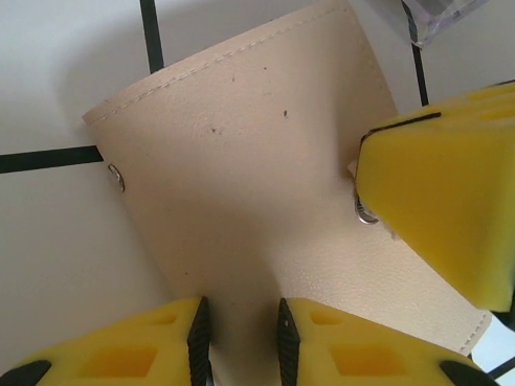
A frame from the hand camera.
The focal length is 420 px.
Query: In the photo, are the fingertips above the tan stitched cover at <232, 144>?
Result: no
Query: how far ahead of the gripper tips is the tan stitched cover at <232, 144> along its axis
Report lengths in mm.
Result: 16 mm
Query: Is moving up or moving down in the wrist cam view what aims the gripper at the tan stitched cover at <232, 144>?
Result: up
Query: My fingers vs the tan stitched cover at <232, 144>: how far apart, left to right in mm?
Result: left 3 mm
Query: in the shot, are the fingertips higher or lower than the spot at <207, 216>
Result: lower
